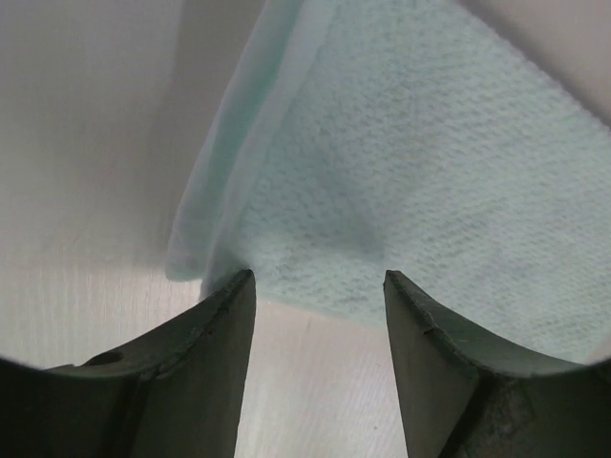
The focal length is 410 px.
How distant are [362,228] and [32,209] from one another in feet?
0.36

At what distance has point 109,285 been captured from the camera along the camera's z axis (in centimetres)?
14.5

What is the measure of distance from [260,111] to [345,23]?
0.04m

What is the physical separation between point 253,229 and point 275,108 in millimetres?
42

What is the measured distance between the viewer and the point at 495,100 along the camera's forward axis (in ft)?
0.49

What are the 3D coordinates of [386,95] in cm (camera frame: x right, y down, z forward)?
(2.8, -4.6, 14.1)

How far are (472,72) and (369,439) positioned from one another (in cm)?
19.4

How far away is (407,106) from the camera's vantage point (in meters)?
0.14

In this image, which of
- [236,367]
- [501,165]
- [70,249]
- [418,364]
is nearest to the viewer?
[418,364]

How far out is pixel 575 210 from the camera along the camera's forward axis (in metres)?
0.18

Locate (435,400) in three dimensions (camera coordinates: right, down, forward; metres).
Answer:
(0.026, 0.034, 0.080)

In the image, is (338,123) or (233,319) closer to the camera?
(233,319)

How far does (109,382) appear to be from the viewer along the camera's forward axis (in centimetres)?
4.9

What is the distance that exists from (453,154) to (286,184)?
0.07 meters

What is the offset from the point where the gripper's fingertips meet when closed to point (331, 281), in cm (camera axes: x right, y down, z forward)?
(0.5, 0.3, 1.5)

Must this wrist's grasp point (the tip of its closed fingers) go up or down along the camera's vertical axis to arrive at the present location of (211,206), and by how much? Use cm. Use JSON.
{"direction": "up", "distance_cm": 2.6}

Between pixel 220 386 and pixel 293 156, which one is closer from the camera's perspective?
pixel 220 386

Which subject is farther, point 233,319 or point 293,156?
point 293,156

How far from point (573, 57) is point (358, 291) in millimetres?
130

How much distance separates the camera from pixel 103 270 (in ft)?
0.47

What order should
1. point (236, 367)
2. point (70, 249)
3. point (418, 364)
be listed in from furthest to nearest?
point (70, 249)
point (236, 367)
point (418, 364)

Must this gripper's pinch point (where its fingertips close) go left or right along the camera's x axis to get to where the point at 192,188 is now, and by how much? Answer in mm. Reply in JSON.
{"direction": "left", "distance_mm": 43}

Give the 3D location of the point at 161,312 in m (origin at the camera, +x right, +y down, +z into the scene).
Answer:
(-0.054, 0.031, 0.156)

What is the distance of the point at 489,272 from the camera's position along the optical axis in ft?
0.60

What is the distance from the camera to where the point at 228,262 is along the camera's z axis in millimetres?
149

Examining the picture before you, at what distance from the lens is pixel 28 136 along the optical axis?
0.12m

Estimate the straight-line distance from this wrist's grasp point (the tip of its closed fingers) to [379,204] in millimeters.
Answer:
37
